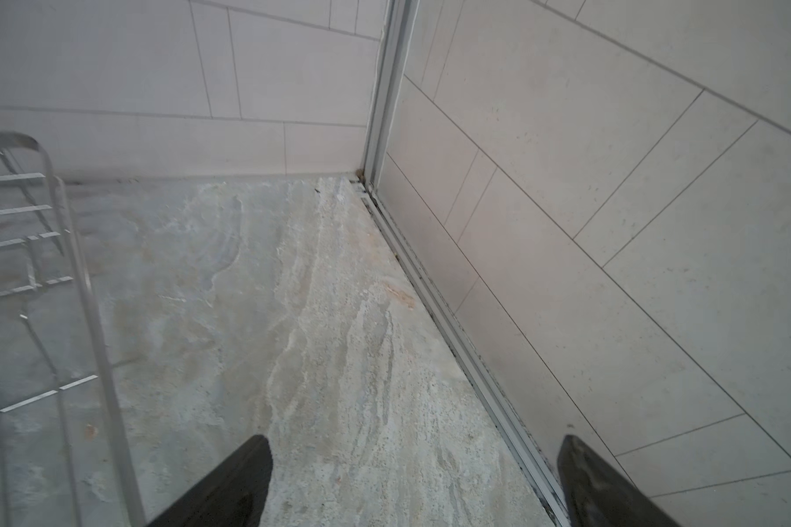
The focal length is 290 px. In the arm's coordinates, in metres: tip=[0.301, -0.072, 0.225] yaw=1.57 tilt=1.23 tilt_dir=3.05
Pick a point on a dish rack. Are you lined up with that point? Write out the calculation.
Dish rack: at (68, 249)
Spot straight below the gripper: below the image
Offset right in the image ≈ -0.326 m
Offset up in the image ≈ 0.223 m
Image right, in the arm's axes = (cos(yaw), sin(yaw)) = (cos(1.57), sin(1.57)) = (0.001, 1.000)
Image up, in the arm's axes = (-sin(yaw), cos(yaw)) = (-1.000, 0.001)
Move = offset right × image right + offset up × image up = -0.326 × (0.001, 1.000) + 0.223 × (-1.000, 0.001) = (-0.223, -0.326) m
Target = tip + move = (0.301, -0.072) + (-0.223, -0.326) = (0.078, -0.398) m
Length of the move = √((-0.223)² + (-0.326)²) = 0.395 m
Lined up (within 0.02 m)? 0.395 ≥ 0.02, so no
